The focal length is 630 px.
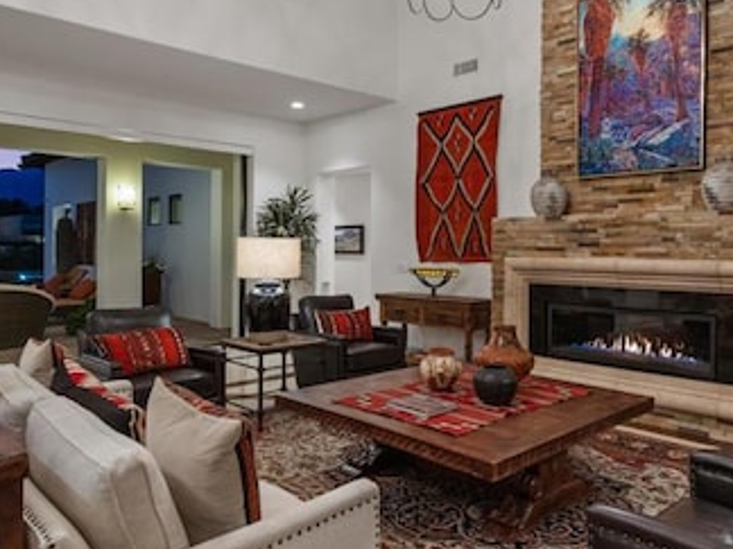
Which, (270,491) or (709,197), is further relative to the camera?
(709,197)

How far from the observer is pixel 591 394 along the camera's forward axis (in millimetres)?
3225

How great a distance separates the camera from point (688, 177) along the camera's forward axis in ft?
14.4

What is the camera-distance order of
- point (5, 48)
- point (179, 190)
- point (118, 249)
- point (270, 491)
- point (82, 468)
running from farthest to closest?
point (179, 190)
point (118, 249)
point (5, 48)
point (270, 491)
point (82, 468)

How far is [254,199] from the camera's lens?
7.62 meters

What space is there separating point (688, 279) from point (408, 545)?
9.27 ft

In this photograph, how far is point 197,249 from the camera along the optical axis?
994 centimetres

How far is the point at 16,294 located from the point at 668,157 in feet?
18.0

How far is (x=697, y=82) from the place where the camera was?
427 cm

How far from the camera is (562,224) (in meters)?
4.90

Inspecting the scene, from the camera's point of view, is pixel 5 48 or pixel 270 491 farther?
pixel 5 48

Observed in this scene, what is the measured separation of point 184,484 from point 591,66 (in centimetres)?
459

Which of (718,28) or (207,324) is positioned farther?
(207,324)

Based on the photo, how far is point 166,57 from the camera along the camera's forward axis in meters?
5.40

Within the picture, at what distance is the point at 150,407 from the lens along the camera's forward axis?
169 cm

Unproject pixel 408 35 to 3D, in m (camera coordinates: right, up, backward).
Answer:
(0.47, 2.59, -6.70)

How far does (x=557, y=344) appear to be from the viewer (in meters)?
5.07

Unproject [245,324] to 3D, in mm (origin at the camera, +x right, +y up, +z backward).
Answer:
(-1403, -571, -7625)

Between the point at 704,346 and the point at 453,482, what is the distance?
2.28 meters

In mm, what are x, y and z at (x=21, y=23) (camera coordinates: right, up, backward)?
(-2470, 1820, -4675)

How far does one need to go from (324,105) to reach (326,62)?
0.97m

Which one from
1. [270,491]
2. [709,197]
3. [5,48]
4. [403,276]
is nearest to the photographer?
[270,491]

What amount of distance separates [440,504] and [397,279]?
4239 mm
